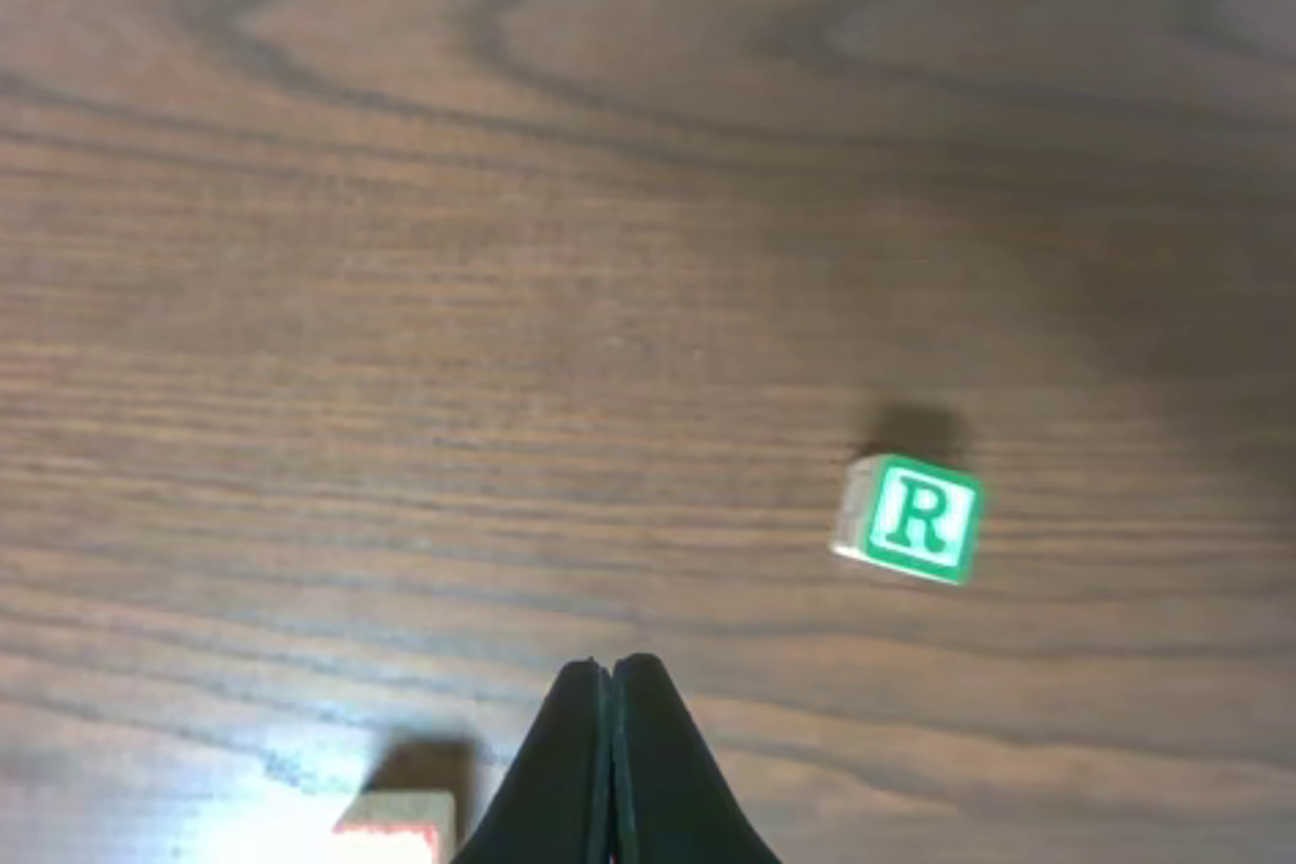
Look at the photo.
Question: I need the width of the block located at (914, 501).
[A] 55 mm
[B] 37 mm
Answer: [B] 37 mm

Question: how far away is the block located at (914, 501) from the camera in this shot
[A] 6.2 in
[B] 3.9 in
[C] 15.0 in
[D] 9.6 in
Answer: [D] 9.6 in

